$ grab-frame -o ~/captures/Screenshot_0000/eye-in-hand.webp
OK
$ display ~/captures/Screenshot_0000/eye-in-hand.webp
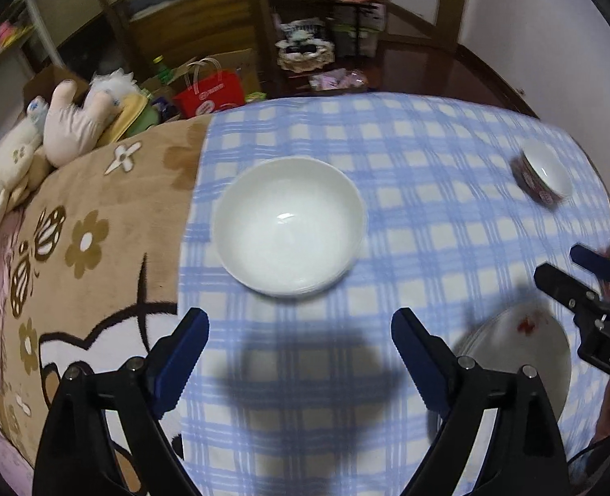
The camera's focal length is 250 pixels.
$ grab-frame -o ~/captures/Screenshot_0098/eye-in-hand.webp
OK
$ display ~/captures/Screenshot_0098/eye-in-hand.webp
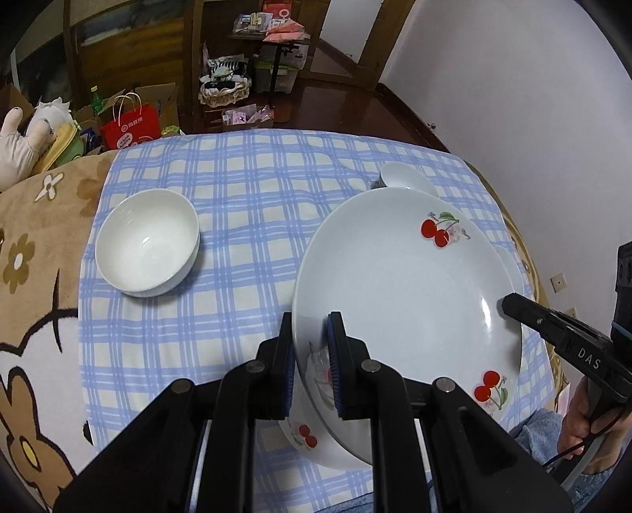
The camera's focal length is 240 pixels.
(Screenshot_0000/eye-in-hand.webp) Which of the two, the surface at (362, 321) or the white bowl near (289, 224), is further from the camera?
The white bowl near (289, 224).

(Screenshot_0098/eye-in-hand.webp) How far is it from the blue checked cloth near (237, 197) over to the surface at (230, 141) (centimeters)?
Approximately 13.4 cm.

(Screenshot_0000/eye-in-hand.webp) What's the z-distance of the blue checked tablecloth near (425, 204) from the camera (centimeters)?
Approximately 26.7 cm.

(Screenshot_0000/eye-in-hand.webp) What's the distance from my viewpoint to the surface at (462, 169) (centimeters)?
Approximately 28.1 cm.

